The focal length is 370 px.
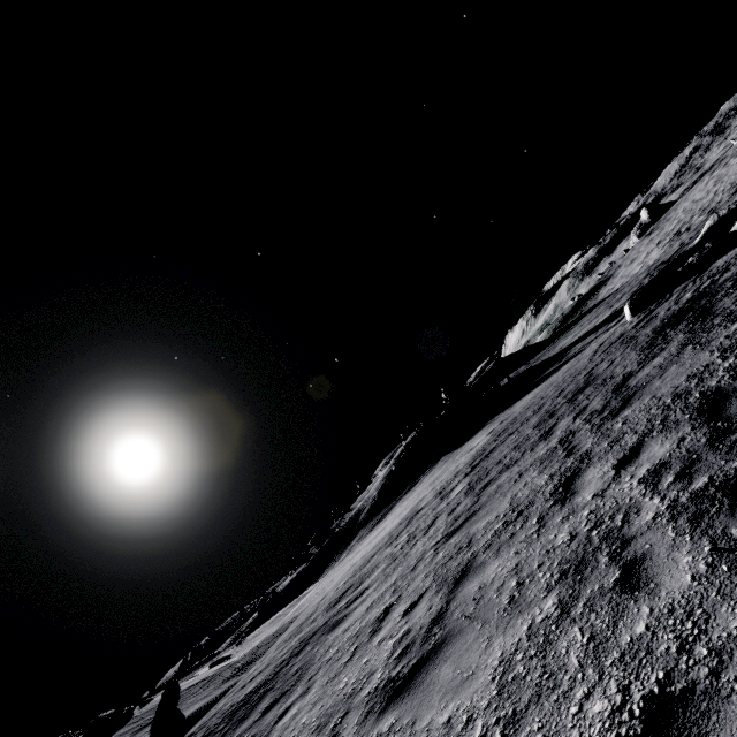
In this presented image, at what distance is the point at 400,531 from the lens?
13.8 m

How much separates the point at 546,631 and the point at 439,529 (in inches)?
251

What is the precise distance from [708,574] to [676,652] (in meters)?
0.65

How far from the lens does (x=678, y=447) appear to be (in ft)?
14.0

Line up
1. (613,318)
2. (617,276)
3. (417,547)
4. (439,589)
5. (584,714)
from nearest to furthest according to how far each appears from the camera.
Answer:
1. (584,714)
2. (439,589)
3. (417,547)
4. (613,318)
5. (617,276)

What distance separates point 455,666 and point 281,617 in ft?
65.1

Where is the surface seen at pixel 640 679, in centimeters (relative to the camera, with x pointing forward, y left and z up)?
(231, -171, -195)

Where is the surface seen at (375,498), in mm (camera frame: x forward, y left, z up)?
(28453, -578, -10003)

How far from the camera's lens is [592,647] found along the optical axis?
2791 mm

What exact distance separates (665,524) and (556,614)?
1.28m

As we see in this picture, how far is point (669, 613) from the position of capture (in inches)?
101

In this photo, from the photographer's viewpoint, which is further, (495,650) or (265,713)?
(265,713)

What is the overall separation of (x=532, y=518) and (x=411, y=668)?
8.70 ft

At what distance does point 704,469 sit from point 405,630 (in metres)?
4.50

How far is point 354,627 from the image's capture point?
7.90 m

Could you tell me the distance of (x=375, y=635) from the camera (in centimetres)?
643

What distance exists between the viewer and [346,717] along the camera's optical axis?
185 inches

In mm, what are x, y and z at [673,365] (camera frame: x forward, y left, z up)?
(6777, -5602, 53)

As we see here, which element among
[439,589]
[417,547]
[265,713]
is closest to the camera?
[439,589]

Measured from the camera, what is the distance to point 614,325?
1784 centimetres

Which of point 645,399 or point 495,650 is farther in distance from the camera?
point 645,399

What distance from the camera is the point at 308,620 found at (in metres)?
12.8

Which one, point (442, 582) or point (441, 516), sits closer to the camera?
point (442, 582)
